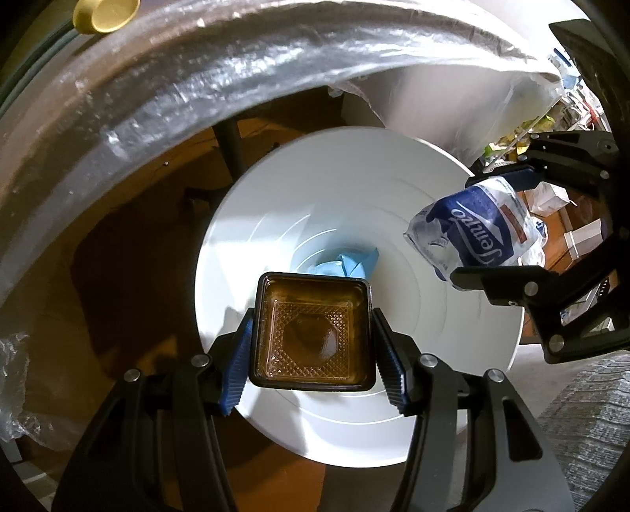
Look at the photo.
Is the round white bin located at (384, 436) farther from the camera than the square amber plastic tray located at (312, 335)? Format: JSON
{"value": true}

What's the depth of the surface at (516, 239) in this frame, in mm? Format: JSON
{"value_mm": 96}

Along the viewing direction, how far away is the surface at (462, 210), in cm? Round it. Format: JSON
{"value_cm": 10}

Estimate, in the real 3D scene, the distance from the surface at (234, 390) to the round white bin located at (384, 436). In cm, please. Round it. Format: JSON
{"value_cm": 15}

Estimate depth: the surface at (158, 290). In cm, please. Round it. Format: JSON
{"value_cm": 76}

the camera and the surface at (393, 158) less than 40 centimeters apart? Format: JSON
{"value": true}

